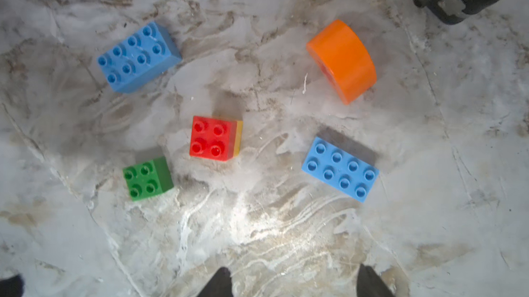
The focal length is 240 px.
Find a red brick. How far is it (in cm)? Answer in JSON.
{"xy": [213, 137], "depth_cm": 20.0}
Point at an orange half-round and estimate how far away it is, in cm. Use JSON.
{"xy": [342, 60], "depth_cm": 19.0}
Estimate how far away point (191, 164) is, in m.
0.243
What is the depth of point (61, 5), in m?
0.233
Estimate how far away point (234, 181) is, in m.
0.242
